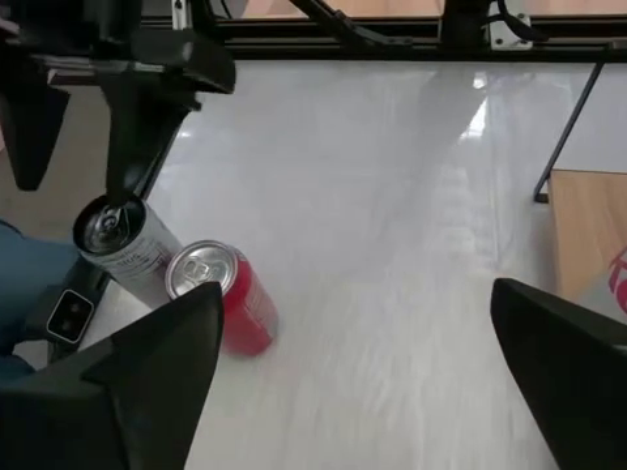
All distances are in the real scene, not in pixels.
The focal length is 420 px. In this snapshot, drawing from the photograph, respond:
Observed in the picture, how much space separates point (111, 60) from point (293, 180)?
28.2 centimetres

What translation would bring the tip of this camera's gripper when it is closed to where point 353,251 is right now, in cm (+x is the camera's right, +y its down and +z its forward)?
(3.0, -0.2, 32.9)

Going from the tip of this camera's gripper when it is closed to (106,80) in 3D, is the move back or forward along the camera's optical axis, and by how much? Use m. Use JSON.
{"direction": "forward", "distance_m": 0.108}

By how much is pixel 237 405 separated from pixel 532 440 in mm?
244

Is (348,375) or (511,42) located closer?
(348,375)

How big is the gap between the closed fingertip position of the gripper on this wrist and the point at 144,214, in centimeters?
23.1

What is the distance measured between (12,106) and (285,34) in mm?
464

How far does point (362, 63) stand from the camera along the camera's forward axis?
59.1cm

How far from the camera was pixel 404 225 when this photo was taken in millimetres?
446

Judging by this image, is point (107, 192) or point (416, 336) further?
point (416, 336)

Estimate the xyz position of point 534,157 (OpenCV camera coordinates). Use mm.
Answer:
(247, -86, 468)

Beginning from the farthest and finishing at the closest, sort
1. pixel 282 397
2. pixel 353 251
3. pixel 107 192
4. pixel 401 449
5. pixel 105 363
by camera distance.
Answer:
pixel 353 251 > pixel 282 397 > pixel 401 449 > pixel 107 192 > pixel 105 363

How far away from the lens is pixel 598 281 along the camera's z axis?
286 millimetres

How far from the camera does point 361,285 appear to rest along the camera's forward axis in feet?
1.369

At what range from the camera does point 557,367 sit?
8.2 cm

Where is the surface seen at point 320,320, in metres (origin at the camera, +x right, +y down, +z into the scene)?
(0.007, 0.082, 0.404)

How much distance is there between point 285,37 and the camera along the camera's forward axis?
628mm

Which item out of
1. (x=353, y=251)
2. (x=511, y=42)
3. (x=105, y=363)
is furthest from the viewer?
(x=511, y=42)

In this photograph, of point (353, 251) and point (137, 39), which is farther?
point (353, 251)

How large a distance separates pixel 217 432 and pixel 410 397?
16.8 centimetres

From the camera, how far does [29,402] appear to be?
45mm

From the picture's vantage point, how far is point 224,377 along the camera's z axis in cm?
38.8

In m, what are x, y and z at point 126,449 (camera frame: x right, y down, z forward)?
(-0.028, 0.033, 0.064)

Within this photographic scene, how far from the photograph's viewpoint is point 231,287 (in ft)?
0.966

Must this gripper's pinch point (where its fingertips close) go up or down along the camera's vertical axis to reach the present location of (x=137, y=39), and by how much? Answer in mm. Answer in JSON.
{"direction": "up", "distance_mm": 113}

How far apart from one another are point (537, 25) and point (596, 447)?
0.631m

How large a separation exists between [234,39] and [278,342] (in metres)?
0.472
